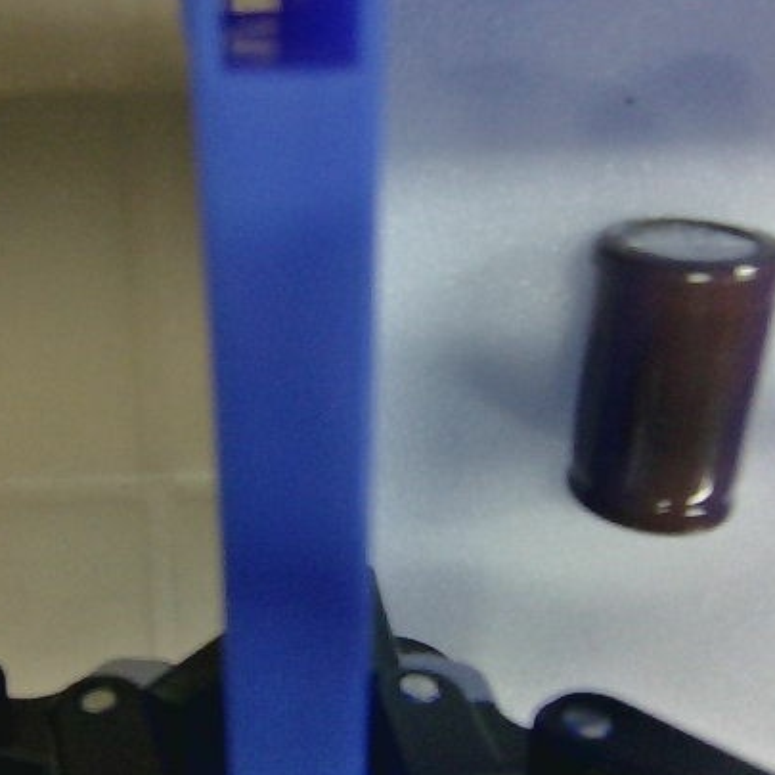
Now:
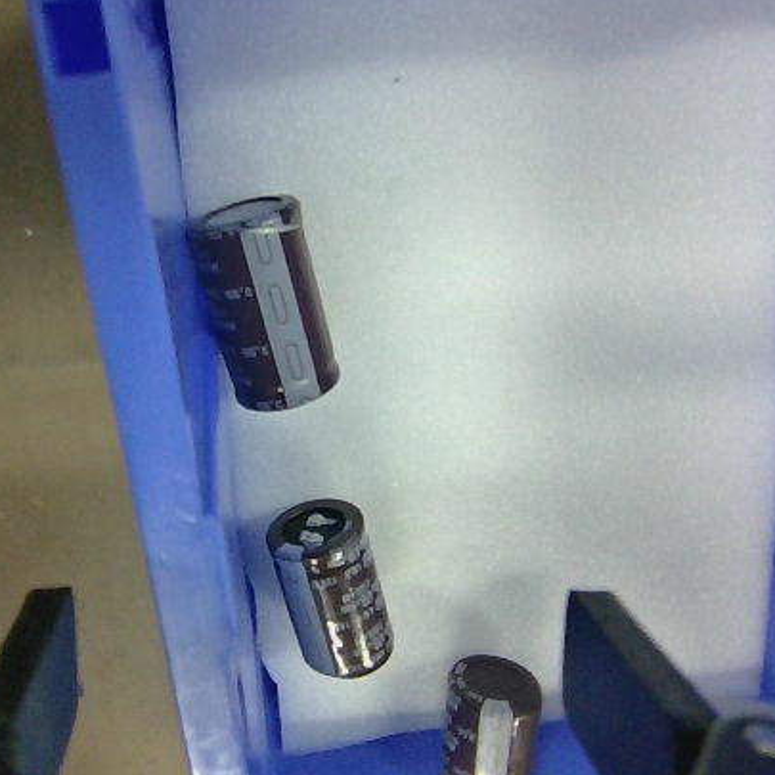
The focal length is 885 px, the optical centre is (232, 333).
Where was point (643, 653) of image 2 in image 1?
on the gripper
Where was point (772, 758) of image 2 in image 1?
on the gripper
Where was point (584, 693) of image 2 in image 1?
on the gripper
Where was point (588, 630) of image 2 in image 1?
on the gripper
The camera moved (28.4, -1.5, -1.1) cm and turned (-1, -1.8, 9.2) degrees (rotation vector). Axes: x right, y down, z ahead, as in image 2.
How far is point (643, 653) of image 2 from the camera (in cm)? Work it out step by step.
Match in image 1: it moves with the camera, so can't triangulate
Depth ~ 12.0 cm
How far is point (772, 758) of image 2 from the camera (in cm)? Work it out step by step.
Match in image 1: it moves with the camera, so can't triangulate
Depth ~ 9.5 cm
